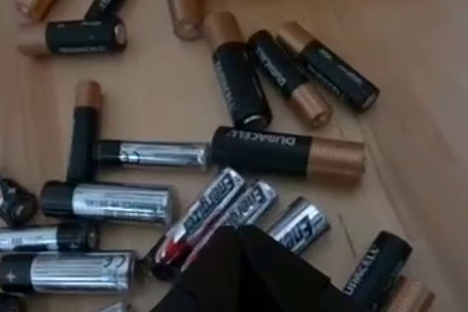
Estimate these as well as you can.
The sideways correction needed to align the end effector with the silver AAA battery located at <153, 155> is 23 millimetres to the left.
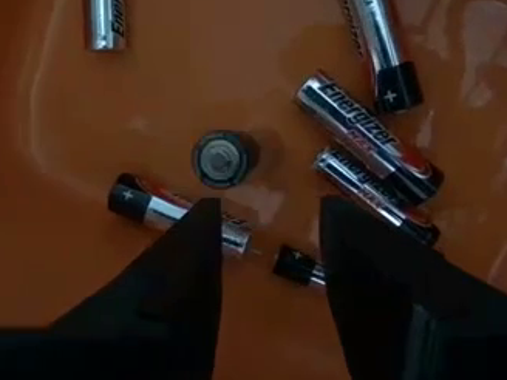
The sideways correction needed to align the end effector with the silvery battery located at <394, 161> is 40 millimetres to the right.
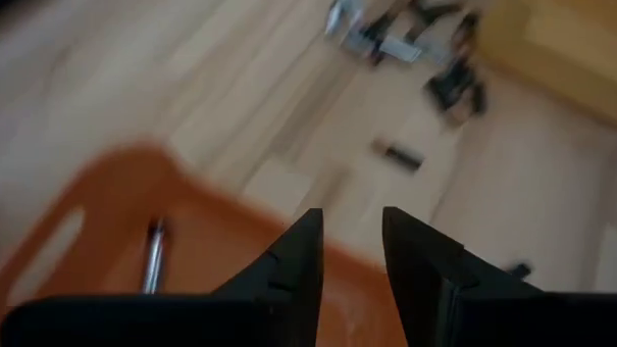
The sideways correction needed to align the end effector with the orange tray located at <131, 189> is 118 millimetres to the left.
